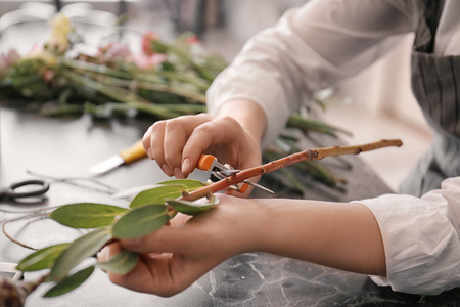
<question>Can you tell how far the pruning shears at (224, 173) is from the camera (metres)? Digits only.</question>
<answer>0.870</answer>
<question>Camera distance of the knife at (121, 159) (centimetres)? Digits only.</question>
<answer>123.7</answer>
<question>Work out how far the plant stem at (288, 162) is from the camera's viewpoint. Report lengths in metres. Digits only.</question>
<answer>0.861</answer>
